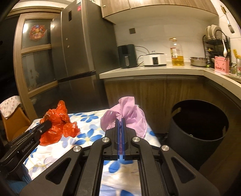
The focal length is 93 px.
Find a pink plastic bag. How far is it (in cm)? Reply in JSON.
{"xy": [128, 114], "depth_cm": 12.9}
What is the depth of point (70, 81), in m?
0.974
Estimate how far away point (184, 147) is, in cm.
16.9
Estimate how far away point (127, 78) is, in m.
0.836
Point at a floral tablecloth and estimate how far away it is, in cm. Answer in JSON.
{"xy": [90, 132], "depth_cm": 33.0}
